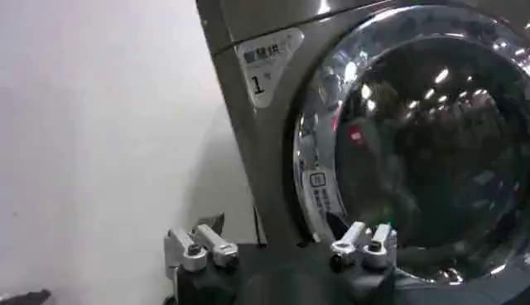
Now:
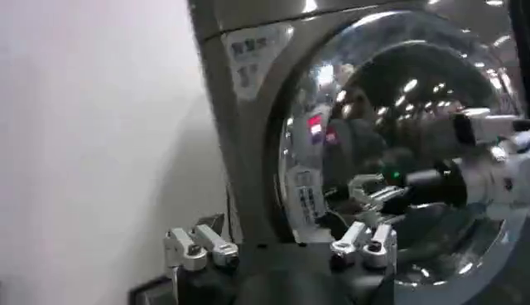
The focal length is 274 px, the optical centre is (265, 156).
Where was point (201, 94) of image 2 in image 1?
[220, 105]
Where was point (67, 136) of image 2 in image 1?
[104, 153]
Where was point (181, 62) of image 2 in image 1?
[203, 75]
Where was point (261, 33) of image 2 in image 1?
[272, 40]
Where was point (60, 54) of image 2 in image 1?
[95, 78]
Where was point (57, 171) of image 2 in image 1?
[97, 186]
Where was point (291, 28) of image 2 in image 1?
[301, 32]
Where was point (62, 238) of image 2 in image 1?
[104, 248]
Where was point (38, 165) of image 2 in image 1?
[80, 181]
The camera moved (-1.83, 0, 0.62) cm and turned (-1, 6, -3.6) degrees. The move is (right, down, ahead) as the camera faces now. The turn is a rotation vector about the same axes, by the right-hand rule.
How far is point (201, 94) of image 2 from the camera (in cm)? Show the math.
Same point in image 1: (220, 105)
Lens distortion: small
Without the rotation = (220, 105) rotated by (1, -6, 3.6) degrees = (193, 95)
Parallax in x = 193 - 201 = -8 px, too small to triangulate
Estimated depth: about 119.7 cm
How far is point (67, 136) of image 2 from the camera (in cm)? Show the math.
Same point in image 1: (104, 153)
Lens distortion: small
Without the rotation = (104, 153) rotated by (1, -6, 3.6) degrees = (63, 136)
Parallax in x = 63 - 67 = -4 px, too small to triangulate
Estimated depth: about 106.4 cm
